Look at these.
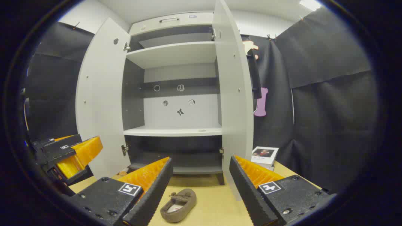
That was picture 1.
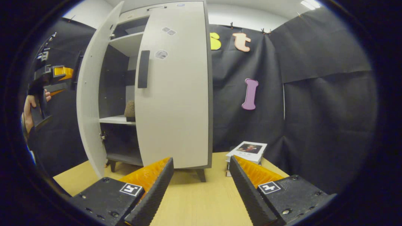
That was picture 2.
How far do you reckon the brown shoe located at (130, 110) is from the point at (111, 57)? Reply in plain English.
Straight-line distance, the brown shoe located at (130, 110) to the point at (111, 57): 15.6 inches.
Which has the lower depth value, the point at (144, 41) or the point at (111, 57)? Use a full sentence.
Checking the point at (144, 41) against the point at (111, 57), the one with less depth is the point at (144, 41).
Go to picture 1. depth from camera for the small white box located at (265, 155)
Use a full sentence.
Measured from the camera, the small white box located at (265, 155) is 24.4 inches away.
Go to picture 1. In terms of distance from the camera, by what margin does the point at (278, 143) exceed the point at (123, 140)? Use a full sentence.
Measured from the camera, the point at (278, 143) sits behind the point at (123, 140) by 18.7 inches.
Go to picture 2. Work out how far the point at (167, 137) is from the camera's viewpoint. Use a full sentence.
The distance from the camera to the point at (167, 137) is 15.1 inches.
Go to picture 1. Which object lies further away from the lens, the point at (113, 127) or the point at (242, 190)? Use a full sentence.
Of the point at (113, 127) and the point at (242, 190), the one with the larger depth is the point at (113, 127).
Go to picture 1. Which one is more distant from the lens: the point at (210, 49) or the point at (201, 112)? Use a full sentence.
Of the point at (210, 49) and the point at (201, 112), the camera is farther from the point at (201, 112).
